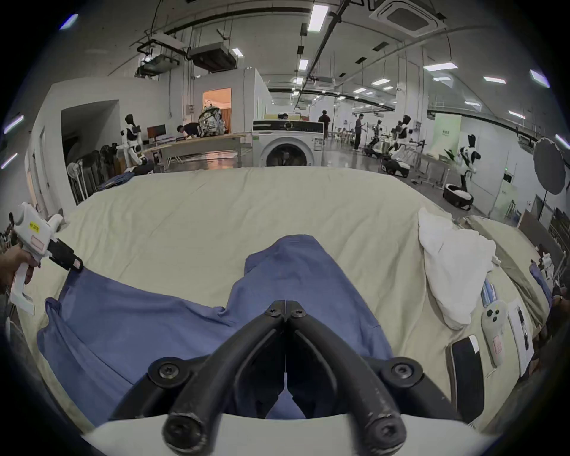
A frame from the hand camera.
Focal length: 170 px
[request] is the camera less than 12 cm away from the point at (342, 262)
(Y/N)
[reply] N
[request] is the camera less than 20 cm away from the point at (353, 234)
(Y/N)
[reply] N
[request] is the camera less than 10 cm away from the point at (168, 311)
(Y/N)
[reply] N
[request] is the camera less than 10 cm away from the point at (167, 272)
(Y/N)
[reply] N
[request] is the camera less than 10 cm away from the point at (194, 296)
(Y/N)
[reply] N
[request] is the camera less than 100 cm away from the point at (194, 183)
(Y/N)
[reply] Y
